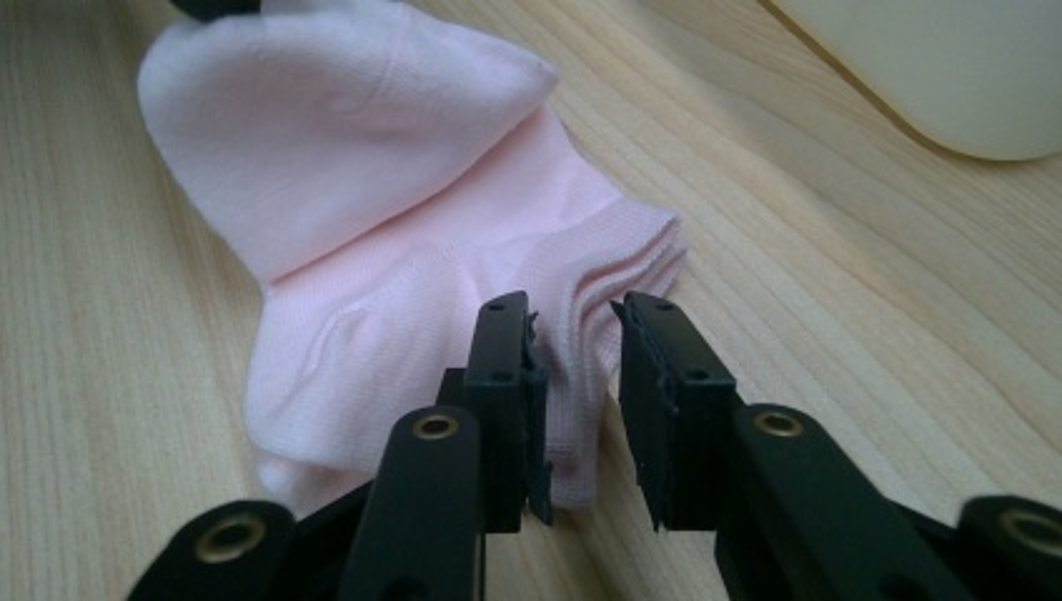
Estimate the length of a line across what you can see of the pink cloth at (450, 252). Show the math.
True span ≈ 8.6 cm
Edge pixels: (240, 258), (679, 246)
Apparent span = √((679 − 240)² + (258 − 246)²) = 439 px
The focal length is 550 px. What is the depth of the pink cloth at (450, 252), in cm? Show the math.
Distance from the camera = focal length × true span ÷ apparent span = 550 × 8.6 ÷ 439 = 10.8 cm
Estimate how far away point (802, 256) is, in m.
0.132
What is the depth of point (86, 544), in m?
0.104
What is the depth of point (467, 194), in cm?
11.5
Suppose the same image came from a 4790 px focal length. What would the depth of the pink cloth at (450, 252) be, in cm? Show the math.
Distance from the camera = focal length × true span ÷ apparent span = 4790 × 8.6 ÷ 439 = 93.8 cm
